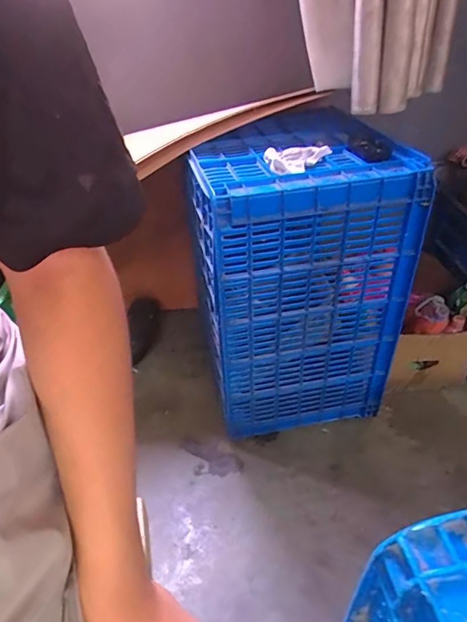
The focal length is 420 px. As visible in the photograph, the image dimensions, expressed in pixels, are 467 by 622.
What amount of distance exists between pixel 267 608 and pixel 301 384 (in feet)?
1.472

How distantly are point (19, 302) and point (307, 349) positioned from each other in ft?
2.381

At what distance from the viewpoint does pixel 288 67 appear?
3.049ft

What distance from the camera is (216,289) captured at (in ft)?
2.629

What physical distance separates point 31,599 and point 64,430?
0.096 m

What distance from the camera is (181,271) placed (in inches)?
51.72

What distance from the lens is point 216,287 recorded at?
0.798 meters

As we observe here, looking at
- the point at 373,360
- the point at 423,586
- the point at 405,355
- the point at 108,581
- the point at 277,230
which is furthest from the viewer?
the point at 405,355

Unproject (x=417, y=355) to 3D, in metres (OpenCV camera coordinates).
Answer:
(0.489, 0.119, 1.120)

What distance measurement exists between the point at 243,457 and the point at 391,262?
58.8 cm

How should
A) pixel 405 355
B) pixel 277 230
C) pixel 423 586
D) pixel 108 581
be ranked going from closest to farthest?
pixel 423 586 < pixel 108 581 < pixel 277 230 < pixel 405 355

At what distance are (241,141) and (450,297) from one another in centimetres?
70.2

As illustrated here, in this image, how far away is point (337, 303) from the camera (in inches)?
34.28

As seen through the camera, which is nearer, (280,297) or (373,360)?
(280,297)

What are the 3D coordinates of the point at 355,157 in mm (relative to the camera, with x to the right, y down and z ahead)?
(233, -293, 807)

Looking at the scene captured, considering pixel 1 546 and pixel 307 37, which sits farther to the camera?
pixel 307 37

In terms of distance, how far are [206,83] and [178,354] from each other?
79.1 cm

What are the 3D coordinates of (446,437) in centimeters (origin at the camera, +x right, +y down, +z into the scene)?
(58.6, 34.8, 116.1)

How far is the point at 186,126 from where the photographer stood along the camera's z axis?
107.3 centimetres

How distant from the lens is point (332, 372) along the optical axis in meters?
1.005

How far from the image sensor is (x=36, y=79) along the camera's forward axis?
0.194 metres

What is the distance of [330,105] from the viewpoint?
41.01 inches

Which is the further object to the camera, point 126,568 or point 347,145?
point 347,145
